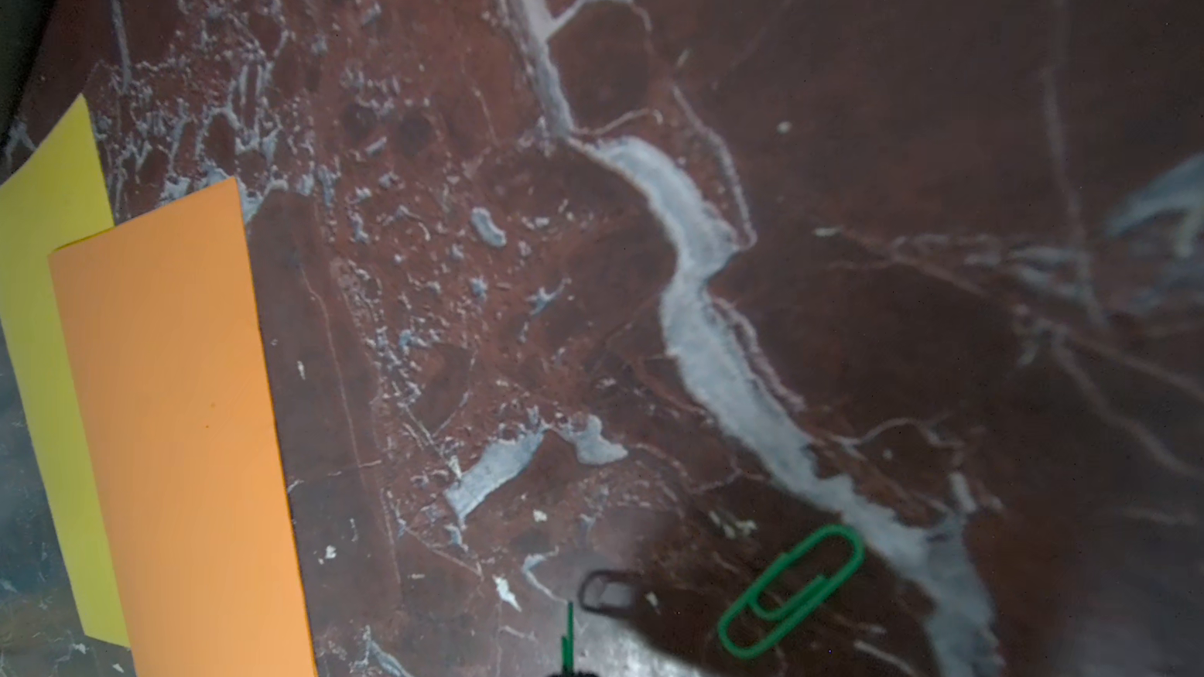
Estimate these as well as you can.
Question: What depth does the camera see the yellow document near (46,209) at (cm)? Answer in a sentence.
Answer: The camera is separated from the yellow document near (46,209) by 22.1 centimetres.

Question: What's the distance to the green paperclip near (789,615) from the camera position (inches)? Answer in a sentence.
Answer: The green paperclip near (789,615) lies at roughly 3.5 inches from the camera.

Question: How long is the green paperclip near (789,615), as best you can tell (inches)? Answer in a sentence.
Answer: In real life, the green paperclip near (789,615) is about 1.2 inches long.

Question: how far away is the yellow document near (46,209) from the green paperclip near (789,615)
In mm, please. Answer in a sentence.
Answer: A straight line from the green paperclip near (789,615) to the yellow document near (46,209) would be 312 millimetres long.

